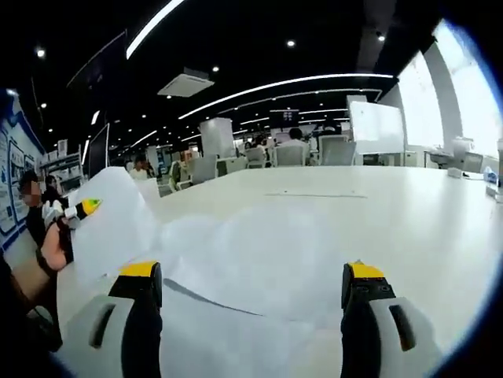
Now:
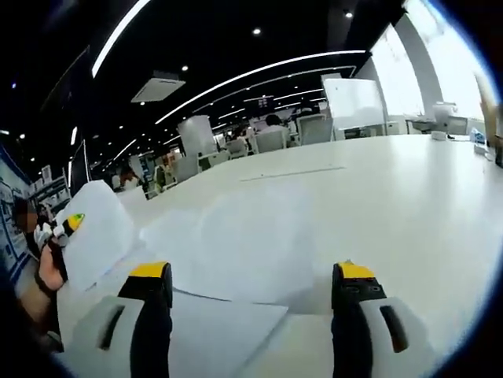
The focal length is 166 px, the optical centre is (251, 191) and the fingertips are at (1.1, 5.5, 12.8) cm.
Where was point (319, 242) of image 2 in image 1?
[337, 266]
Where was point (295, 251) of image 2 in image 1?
[313, 271]
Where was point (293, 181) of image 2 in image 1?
[315, 203]
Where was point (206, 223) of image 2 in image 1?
[226, 231]
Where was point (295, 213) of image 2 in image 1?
[315, 234]
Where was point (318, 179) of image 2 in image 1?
[339, 204]
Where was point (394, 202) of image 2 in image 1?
[405, 236]
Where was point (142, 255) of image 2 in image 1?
[159, 255]
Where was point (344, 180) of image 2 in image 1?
[362, 207]
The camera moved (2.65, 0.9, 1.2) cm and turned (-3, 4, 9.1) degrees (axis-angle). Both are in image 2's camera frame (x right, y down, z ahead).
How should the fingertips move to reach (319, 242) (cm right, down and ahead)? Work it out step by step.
In image 1: (337, 266)
Lens distortion: too large to triangulate
Depth by eye ≈ 15.6 cm
Right of the camera ≈ 7.0 cm
Down from the camera ≈ 5.3 cm
From the fingertips = (right, down, depth) − fingertips = (7.0, 5.3, 15.6) − (1.1, 5.5, 12.8) = (5.9, -0.2, 2.8) cm
Between the fingers? no
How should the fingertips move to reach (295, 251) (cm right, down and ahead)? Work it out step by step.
In image 1: (313, 271)
Lens distortion: too large to triangulate
Depth by eye ≈ 15.5 cm
Right of the camera ≈ 4.3 cm
Down from the camera ≈ 6.0 cm
From the fingertips = (right, down, depth) − fingertips = (4.3, 6.0, 15.5) − (1.1, 5.5, 12.8) = (3.2, 0.5, 2.7) cm
Between the fingers? no
